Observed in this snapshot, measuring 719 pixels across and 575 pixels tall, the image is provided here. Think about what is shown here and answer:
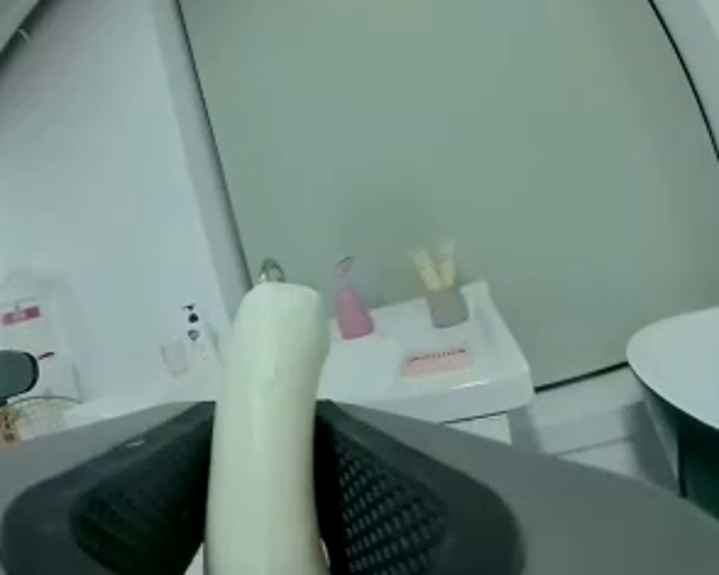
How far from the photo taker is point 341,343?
971 millimetres

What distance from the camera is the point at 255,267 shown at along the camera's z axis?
1.295m

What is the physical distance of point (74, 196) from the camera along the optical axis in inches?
51.92

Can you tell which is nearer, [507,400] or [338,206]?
[507,400]

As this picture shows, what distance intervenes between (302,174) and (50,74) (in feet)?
5.077

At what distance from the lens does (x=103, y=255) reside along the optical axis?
131.5 cm

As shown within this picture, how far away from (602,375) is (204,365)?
3.999 feet

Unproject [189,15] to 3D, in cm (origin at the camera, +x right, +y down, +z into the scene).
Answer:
(-67.0, -112.6, 116.0)

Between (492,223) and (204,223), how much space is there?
2.982 feet

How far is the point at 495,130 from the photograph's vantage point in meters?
1.003

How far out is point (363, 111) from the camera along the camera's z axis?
1.085 m

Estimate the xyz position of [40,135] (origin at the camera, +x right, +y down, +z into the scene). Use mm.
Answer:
(-1634, -746, 1346)

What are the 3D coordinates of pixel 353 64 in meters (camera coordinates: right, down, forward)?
(0.005, -0.707, 1.058)

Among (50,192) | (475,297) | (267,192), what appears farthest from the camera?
(50,192)

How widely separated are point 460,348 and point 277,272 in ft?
1.751

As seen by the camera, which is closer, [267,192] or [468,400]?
[468,400]

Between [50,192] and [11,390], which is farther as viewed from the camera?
[50,192]

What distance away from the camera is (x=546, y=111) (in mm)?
954

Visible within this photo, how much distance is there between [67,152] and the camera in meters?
1.293

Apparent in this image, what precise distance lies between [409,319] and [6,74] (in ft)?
9.008

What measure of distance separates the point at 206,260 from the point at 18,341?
1189 mm

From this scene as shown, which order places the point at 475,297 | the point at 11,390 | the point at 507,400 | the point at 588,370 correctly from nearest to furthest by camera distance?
the point at 11,390
the point at 507,400
the point at 475,297
the point at 588,370

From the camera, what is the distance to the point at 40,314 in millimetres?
1436
